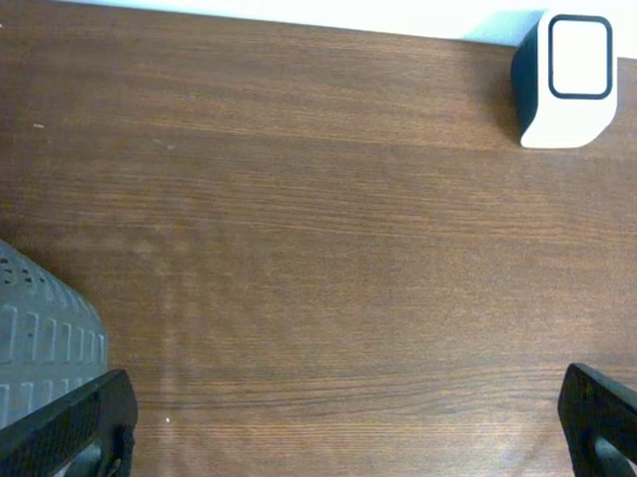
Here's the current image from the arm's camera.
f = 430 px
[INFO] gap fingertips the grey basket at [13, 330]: 0.192 meters.
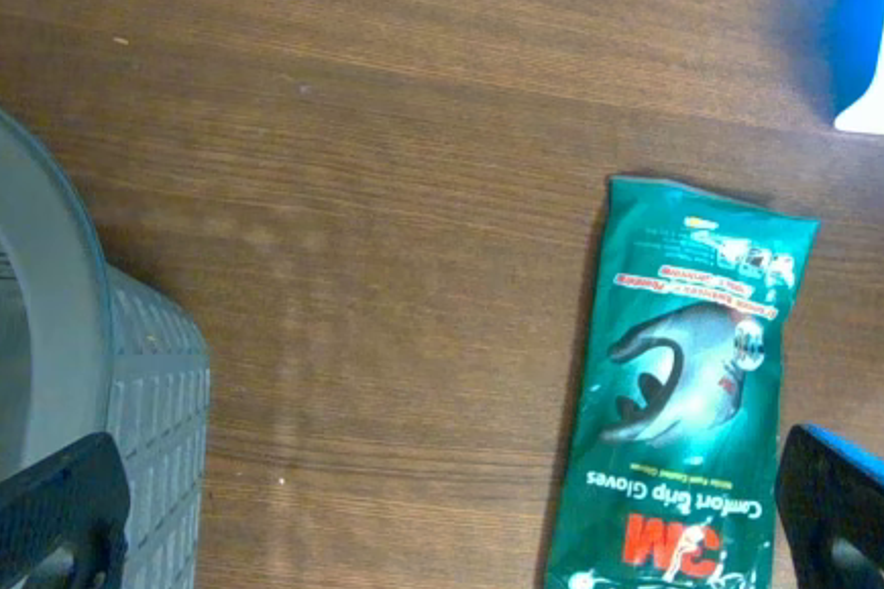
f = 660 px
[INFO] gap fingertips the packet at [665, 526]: 0.370 meters.
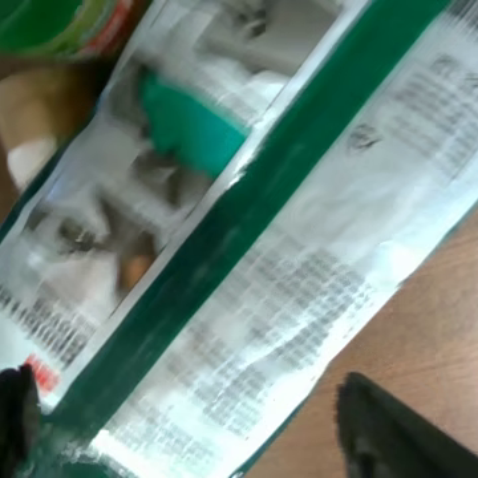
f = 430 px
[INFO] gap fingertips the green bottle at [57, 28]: 0.121 meters.
